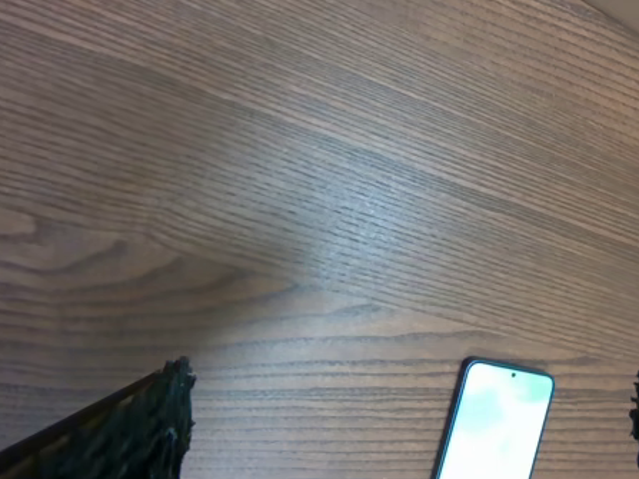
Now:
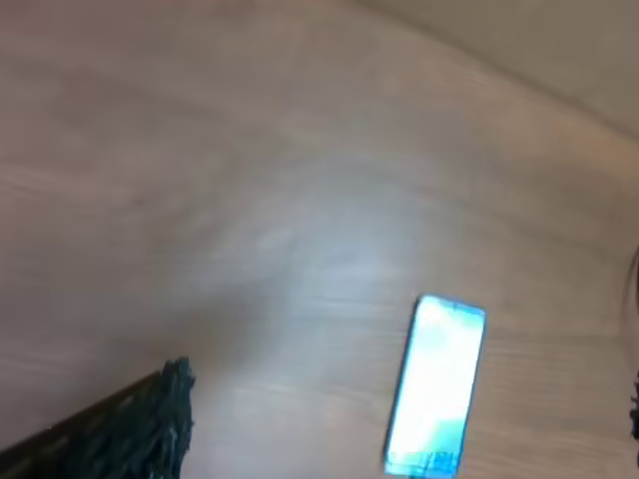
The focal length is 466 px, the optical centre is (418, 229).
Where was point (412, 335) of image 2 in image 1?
[455, 408]
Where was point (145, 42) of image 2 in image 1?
out of view
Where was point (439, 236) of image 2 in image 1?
[500, 266]
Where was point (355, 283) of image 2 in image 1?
[379, 339]
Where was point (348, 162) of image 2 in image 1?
[375, 158]
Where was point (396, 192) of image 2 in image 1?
[444, 203]
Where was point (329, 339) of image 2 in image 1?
[341, 418]
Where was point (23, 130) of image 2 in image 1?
out of view
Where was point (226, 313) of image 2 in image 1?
hidden
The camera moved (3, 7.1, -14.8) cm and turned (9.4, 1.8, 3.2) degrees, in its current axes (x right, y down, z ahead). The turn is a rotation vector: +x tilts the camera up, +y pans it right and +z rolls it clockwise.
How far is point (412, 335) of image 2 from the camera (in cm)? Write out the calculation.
Match in image 1: (455, 408)
Lens distortion: small
Without the rotation = (455, 408) rotated by (-9.4, -1.8, -3.2) degrees = (456, 500)
Shift in y = 500 − 335 = 165 px
Pixels from centre = 500 − 229 = 271 px
Depth = (focal length × move down − pixels from centre × move ahead) / shift = (466 × 7.1 − 271 × (-14.8)) / 165 = (3308.6 − (-4010.8)) / 165 = 7319.4 / 165 = 44.4 cm
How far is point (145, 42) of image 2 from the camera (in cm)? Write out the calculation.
Match in image 1: out of view, so can't triangulate
Estimated depth ≈ 39.2 cm
